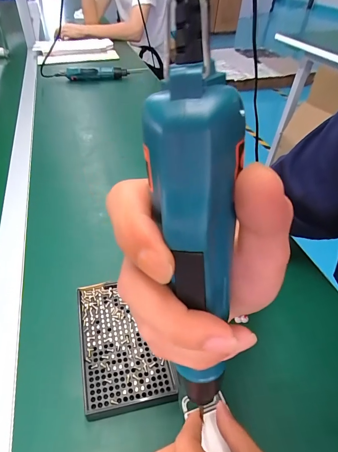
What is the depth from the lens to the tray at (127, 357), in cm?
31.4
